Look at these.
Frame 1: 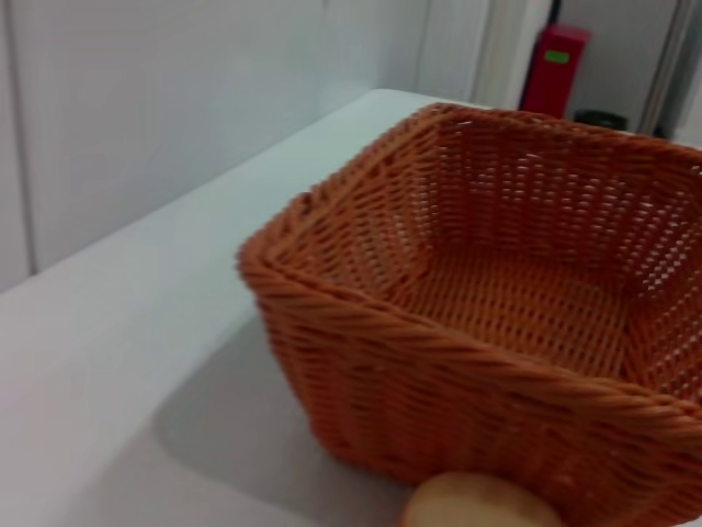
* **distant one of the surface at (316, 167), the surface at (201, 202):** surface at (316, 167)
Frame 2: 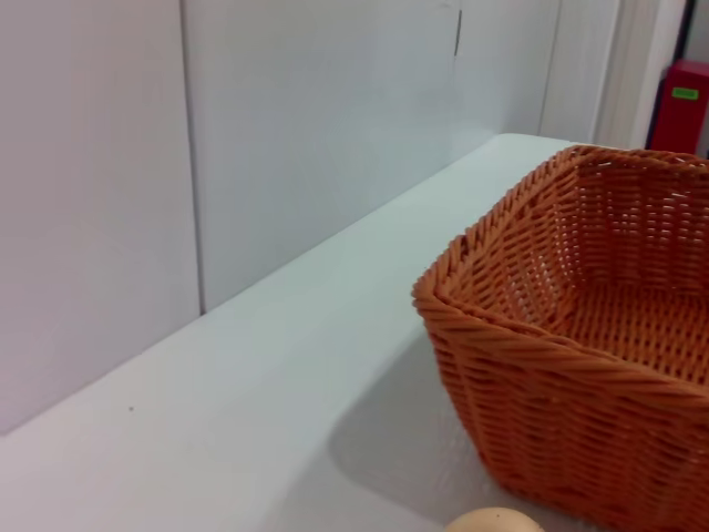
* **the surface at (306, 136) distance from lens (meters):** 0.501
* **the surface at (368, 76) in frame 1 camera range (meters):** 0.819
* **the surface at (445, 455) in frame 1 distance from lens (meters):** 0.258
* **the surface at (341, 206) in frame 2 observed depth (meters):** 0.573
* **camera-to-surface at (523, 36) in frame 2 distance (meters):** 0.855
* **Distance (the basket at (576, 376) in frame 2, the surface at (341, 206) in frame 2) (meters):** 0.357
